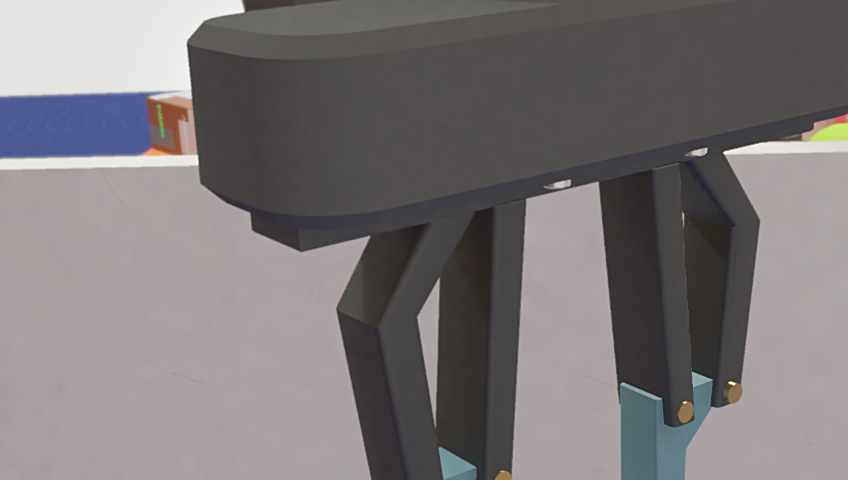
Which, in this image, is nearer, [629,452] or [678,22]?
[678,22]

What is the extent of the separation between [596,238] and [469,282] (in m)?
0.356

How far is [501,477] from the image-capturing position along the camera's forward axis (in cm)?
24.7

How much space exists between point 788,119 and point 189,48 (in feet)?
0.379

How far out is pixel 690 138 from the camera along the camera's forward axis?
0.236 meters

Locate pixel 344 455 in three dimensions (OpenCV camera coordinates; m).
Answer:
(-0.039, 0.107, 0.645)

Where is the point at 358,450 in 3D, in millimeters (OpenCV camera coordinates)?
(-32, 104, 643)

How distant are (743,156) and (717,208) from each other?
312 mm

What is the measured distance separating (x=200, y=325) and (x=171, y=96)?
65.0 centimetres

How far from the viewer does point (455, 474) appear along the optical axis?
9.66 inches

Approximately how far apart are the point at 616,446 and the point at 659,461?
34.9 cm

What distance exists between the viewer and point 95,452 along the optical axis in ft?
2.188

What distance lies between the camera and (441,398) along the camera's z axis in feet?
0.836

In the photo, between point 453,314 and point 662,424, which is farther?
point 662,424

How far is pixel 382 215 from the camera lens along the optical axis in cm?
20.3

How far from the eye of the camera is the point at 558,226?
59.3cm

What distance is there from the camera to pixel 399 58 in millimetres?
197

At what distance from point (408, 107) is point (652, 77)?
5.2cm

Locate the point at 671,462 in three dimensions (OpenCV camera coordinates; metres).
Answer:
(0.053, 0.048, 0.280)

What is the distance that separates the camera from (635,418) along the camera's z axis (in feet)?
0.920
